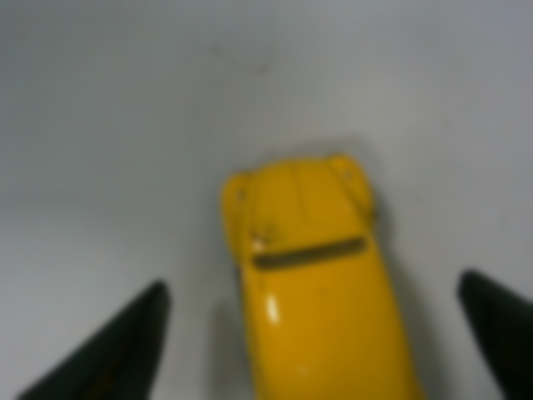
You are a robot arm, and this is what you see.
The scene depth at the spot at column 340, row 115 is 15.4cm.
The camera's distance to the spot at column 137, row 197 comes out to 13.5cm.
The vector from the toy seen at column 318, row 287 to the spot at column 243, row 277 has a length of 2.1cm.
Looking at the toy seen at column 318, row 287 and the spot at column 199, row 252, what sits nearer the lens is the toy seen at column 318, row 287.
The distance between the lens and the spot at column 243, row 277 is 9.7cm.
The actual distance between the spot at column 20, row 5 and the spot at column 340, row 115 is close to 15.4cm.
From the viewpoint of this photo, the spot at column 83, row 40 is 15.7cm away.
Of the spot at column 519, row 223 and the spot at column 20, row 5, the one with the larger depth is the spot at column 20, row 5.
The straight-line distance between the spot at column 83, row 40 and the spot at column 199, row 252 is 10.9cm.
